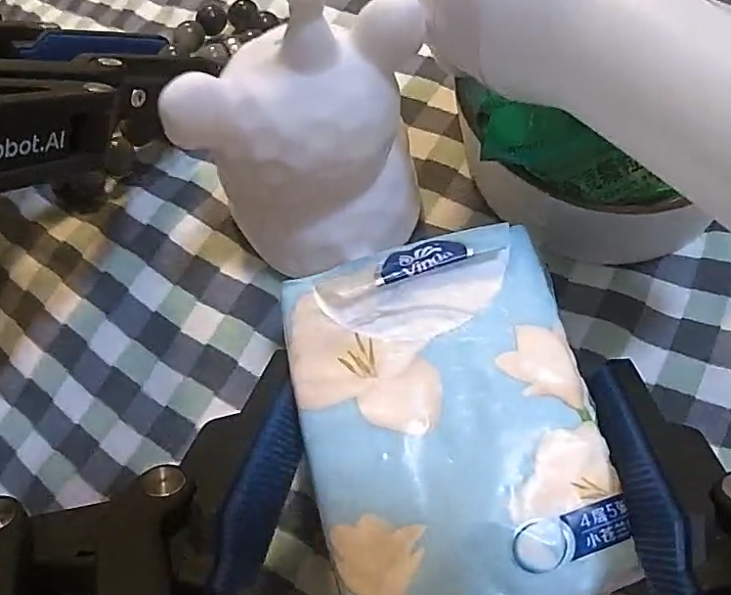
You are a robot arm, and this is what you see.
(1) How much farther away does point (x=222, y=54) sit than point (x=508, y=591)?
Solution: 0.102 m
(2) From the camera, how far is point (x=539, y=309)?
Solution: 0.105 m
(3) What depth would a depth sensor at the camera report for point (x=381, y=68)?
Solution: 0.108 m
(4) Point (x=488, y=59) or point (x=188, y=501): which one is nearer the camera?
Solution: point (x=188, y=501)
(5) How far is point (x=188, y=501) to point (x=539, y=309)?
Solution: 0.067 m
